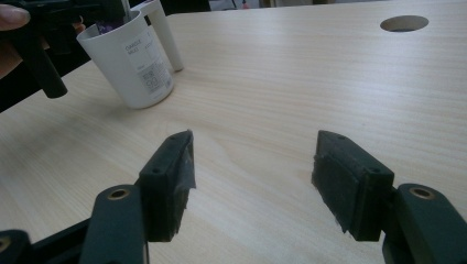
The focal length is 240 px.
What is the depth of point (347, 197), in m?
0.08
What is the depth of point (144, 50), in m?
0.26
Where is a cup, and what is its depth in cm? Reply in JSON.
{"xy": [122, 51], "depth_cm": 24.8}
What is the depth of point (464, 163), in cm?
15.3
